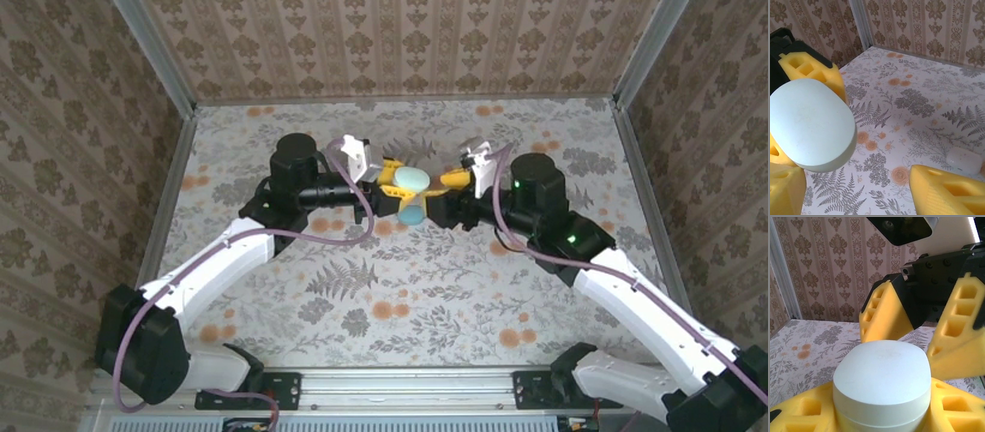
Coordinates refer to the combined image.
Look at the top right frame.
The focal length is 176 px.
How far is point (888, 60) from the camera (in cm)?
70.8
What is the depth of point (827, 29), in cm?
74.6
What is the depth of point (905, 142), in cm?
42.8
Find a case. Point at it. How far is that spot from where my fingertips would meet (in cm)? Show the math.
Where the fingertips would meet: pixel (858, 173), depth ~ 9.3 cm
Case: pixel (807, 123), depth ~ 8.8 cm
Ahead = object depth - fingertip depth = 8.8 - 9.3 = -0.5 cm
Right of the fingertips ~ -2.5 cm
Down from the fingertips ~ -2.8 cm
Total distance = sqrt(ahead**2 + right**2 + down**2) = sqrt((-0.5)**2 + (-2.5)**2 + (-2.8)**2) = 3.8 cm
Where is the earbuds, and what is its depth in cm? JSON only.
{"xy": [964, 159], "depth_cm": 33.8}
